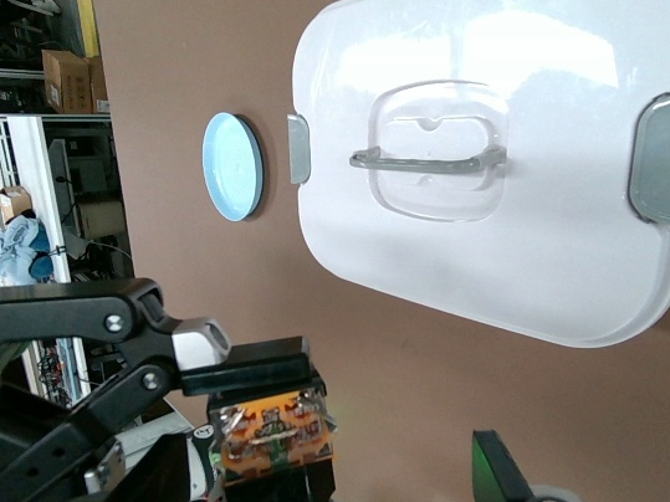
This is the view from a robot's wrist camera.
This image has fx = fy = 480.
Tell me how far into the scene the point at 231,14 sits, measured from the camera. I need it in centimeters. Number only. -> 79.5
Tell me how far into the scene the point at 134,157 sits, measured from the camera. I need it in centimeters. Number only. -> 126.5
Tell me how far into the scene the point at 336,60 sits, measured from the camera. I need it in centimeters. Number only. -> 40.6
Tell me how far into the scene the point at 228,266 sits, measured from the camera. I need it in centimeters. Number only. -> 97.2
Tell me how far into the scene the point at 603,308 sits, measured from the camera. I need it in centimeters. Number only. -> 27.0
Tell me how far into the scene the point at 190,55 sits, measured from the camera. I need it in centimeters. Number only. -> 93.0
